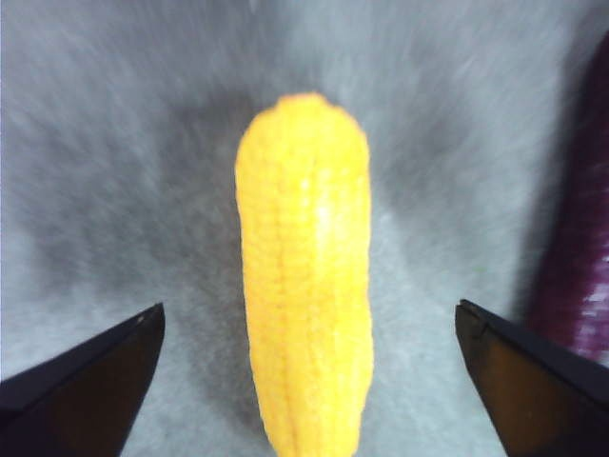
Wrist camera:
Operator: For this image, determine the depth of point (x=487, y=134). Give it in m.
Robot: approximately 0.180 m
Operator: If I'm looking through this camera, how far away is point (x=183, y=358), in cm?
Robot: approximately 17.7 cm
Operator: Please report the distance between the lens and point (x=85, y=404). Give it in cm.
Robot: approximately 9.2 cm
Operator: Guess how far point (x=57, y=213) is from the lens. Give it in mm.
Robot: approximately 171 mm
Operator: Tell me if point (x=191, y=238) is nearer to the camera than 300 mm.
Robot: yes
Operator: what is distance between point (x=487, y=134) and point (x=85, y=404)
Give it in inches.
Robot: approximately 6.6 in
